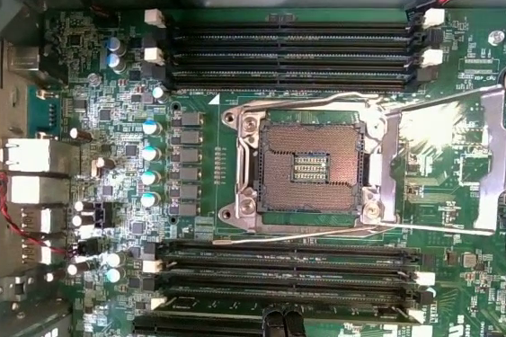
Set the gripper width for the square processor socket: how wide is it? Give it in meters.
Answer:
around 0.057 metres
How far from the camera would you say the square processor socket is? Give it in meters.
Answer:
around 0.200 metres
